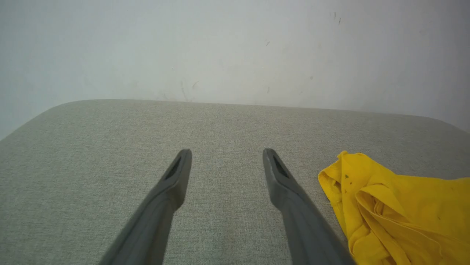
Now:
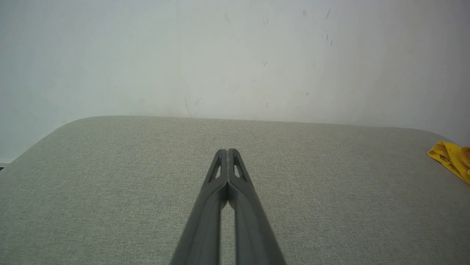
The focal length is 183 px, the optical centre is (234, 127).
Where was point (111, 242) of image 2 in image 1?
[94, 237]
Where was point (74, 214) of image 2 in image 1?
[52, 205]
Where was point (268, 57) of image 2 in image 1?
[271, 36]
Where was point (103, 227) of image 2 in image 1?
[85, 220]
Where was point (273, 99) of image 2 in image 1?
[274, 84]
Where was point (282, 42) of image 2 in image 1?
[287, 19]
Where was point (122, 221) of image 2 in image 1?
[107, 213]
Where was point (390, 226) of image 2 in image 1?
hidden
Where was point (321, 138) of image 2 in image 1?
[328, 123]
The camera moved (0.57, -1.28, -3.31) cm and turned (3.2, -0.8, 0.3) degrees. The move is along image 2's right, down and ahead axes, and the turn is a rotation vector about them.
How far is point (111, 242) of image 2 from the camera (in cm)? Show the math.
In image 1: (94, 237)
Lens distortion: too large to triangulate
Depth by eye ~ 19.2 cm
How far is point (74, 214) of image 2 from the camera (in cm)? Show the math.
In image 1: (52, 205)
Lens distortion: too large to triangulate
Depth by eye ~ 21.6 cm
